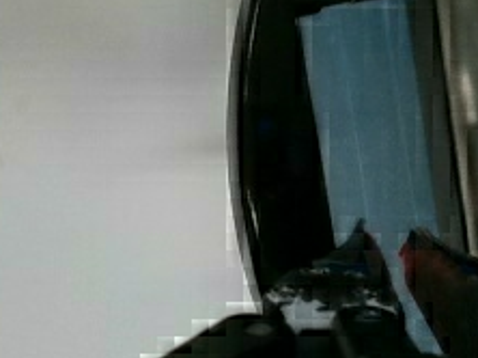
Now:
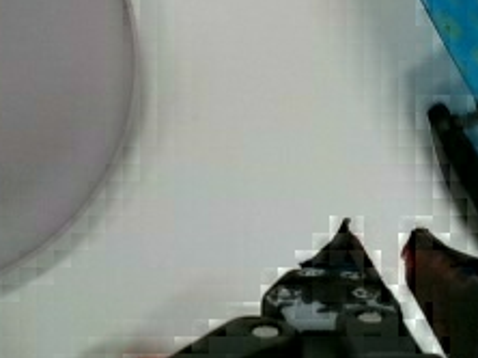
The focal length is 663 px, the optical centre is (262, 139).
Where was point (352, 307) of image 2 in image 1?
on the gripper
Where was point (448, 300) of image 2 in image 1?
on the gripper
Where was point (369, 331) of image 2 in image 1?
on the gripper
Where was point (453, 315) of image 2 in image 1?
on the gripper
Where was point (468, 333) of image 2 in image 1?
on the gripper
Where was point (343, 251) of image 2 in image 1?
on the gripper
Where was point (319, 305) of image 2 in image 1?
on the gripper
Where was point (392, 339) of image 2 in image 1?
on the gripper
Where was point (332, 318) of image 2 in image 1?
on the gripper
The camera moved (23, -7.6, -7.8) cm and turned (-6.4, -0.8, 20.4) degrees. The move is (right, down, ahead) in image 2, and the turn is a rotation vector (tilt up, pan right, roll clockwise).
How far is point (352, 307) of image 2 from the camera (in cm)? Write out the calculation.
Same point in image 1: it moves with the camera, so can't triangulate
Depth by eye ≈ 11.6 cm
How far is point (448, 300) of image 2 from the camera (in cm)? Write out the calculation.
Same point in image 1: it moves with the camera, so can't triangulate
Depth by eye ≈ 14.7 cm
